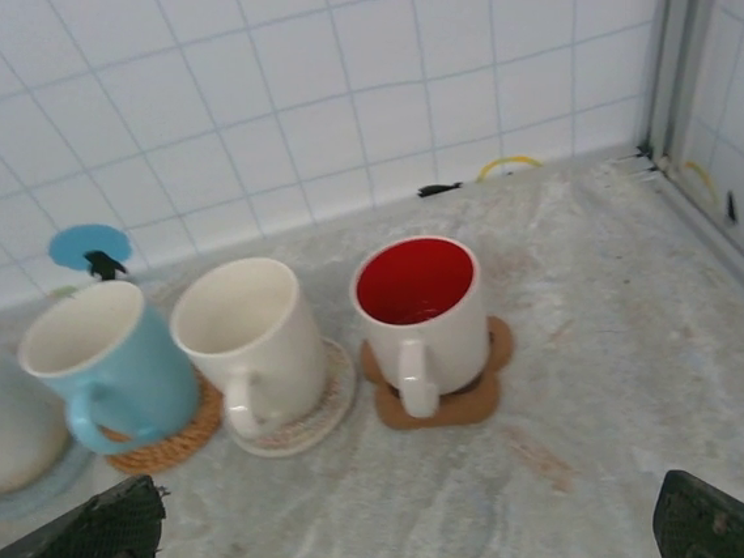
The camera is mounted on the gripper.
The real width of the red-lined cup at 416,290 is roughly 7.7 cm.
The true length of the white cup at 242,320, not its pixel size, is 11.3 cm.
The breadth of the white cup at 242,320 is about 7.3 cm.
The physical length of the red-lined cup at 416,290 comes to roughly 11.0 cm.
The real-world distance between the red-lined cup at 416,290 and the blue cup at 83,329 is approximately 24.0 cm.
